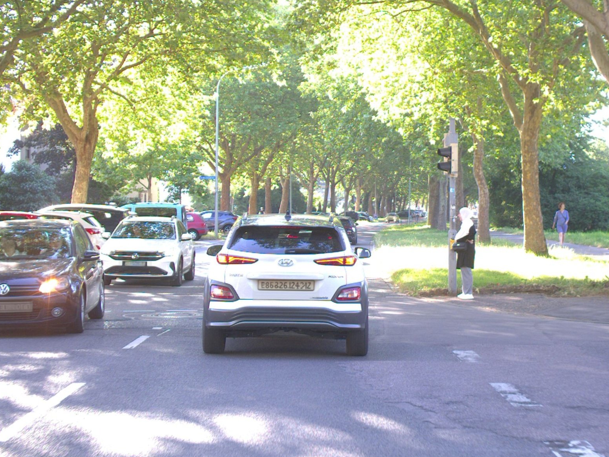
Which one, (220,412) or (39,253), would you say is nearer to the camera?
(220,412)

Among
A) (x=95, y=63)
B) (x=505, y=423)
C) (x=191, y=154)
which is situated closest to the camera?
(x=505, y=423)

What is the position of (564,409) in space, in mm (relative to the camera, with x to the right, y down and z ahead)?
(2143, 1480, 11020)

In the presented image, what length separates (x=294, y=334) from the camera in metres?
13.8

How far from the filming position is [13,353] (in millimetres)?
15048

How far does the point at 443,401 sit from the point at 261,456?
2961 mm

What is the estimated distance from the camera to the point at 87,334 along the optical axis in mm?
17144

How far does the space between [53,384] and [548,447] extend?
498 cm

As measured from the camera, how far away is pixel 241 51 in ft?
135

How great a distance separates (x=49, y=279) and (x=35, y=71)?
1036 inches

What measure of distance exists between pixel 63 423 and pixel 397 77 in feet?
115

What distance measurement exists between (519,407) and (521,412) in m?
0.24

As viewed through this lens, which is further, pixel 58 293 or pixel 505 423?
pixel 58 293

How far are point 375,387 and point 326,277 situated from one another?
5.87ft

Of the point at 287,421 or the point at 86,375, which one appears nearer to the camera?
the point at 287,421

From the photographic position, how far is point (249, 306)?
539 inches

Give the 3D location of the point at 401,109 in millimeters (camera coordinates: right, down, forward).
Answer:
(3652, -4476, 50510)

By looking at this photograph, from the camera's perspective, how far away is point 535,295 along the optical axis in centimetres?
2511

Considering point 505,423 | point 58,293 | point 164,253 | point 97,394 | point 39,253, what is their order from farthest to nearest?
point 164,253
point 39,253
point 58,293
point 97,394
point 505,423

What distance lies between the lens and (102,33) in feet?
135

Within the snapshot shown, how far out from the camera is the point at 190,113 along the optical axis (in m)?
51.6

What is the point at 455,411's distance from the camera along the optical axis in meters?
10.6

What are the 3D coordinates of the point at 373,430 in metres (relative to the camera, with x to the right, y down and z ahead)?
(0.51, 1.47, 9.82)
